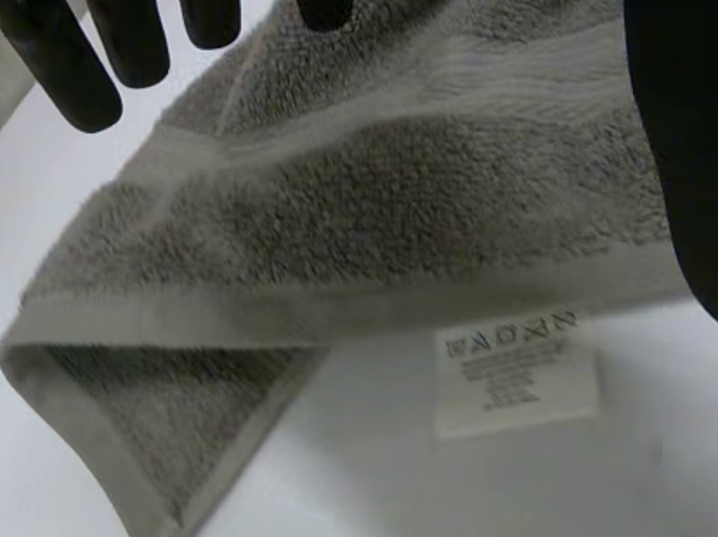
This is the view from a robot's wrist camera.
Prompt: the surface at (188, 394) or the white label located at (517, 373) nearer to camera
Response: The white label located at (517, 373)

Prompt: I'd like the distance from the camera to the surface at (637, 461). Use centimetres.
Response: 15.3 cm

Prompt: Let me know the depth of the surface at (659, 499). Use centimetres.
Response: 14.6 cm

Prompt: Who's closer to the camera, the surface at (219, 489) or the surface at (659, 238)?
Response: The surface at (659, 238)

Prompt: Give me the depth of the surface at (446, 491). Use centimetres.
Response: 17.6 cm

